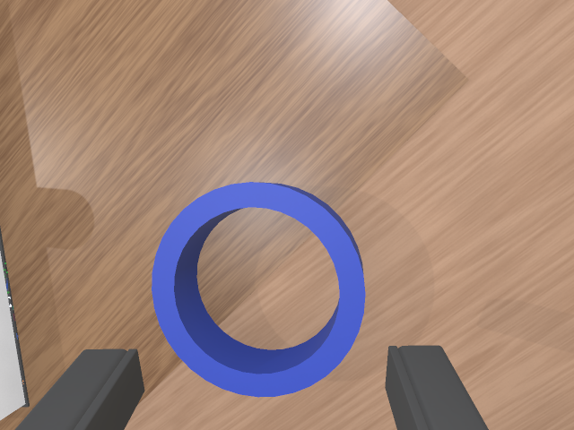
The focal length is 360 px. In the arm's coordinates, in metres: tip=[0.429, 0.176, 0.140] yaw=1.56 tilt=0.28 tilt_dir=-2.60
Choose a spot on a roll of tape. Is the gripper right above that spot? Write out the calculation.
Roll of tape: pixel (215, 344)
Where the gripper would land: (307, 281)
Offset right in the picture ≈ -0.045 m
Offset up in the picture ≈ -0.029 m
Picture right, in the arm's axes = (cos(yaw), sin(yaw)) = (cos(1.56), sin(1.56)) = (0.011, 1.000)
Picture up, in the arm's axes = (-sin(yaw), cos(yaw)) = (-1.000, 0.011)
Move = offset right × picture right + offset up × picture up = -0.045 × (0.011, 1.000) + (-0.029) × (-1.000, 0.011) = (0.029, -0.045) m
Goal = tip + move = (0.429, 0.176) + (0.029, -0.045) = (0.458, 0.131) m
Distance to move = √(0.029² + (-0.045)²) = 0.054 m
Lined up (within 0.02 m)? 0.054 ≥ 0.02, so no
